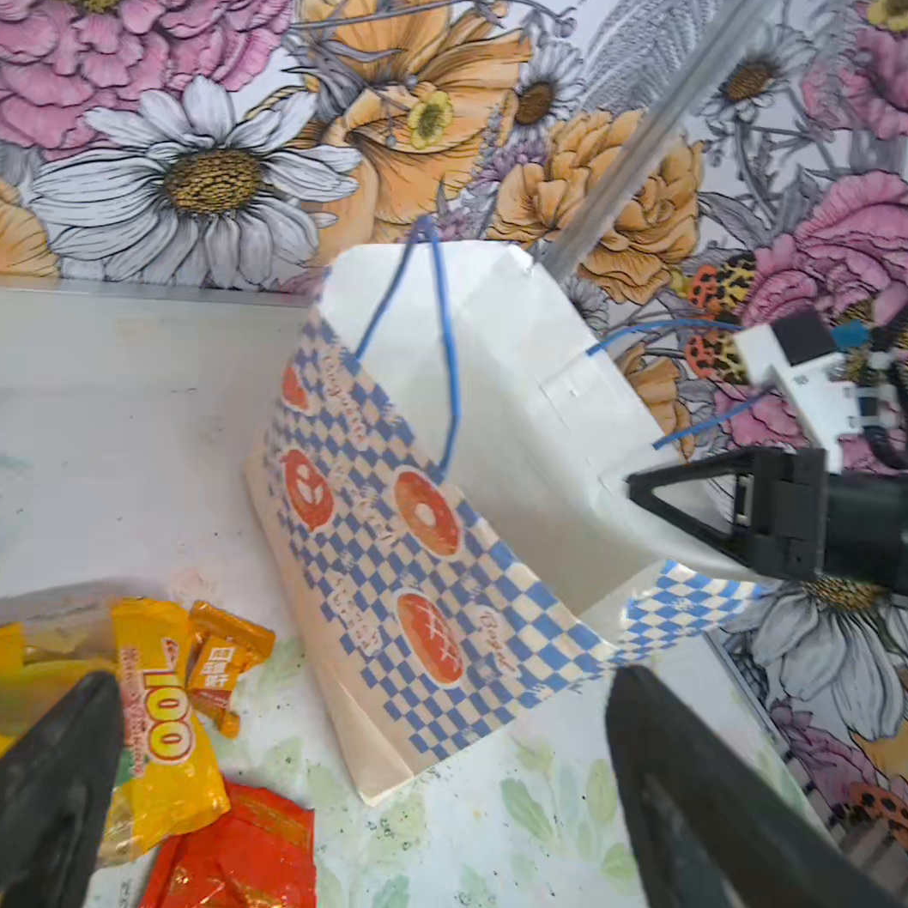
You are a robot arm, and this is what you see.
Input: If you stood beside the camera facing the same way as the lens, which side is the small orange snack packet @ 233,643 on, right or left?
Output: Left
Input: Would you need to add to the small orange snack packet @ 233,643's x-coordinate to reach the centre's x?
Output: Yes
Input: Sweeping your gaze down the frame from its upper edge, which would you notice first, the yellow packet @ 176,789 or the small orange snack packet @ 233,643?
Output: The small orange snack packet
